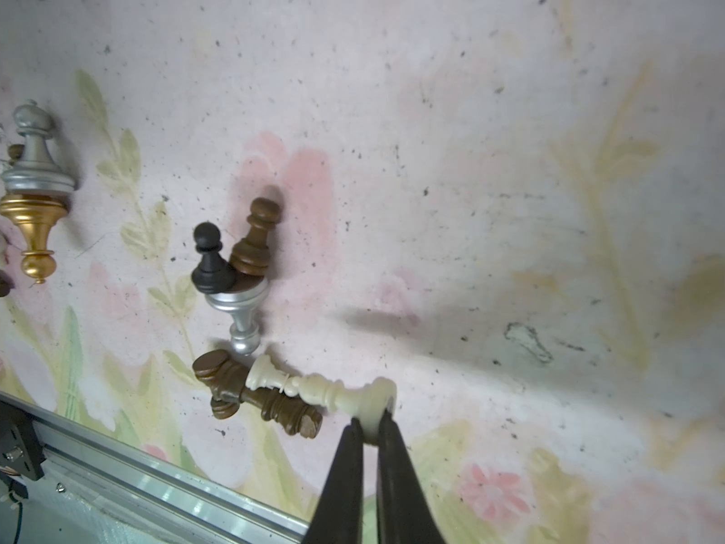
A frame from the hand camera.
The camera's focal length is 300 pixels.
- Check if the spot at (523, 497) is closer to camera than the spot at (120, 516). Write 1 for yes and 0 for no.
- 1
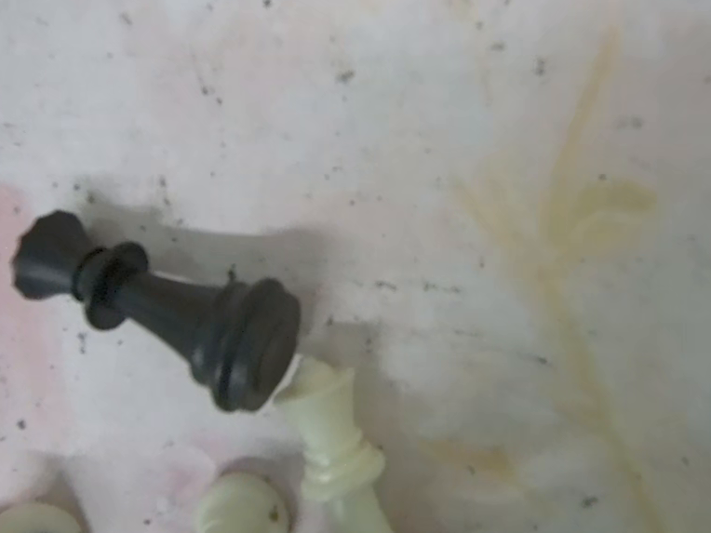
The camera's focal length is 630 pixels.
- Check if the spot at (41, 441) is closer to camera than the spot at (641, 477). Write 1 for yes and 0 for no.
- 0
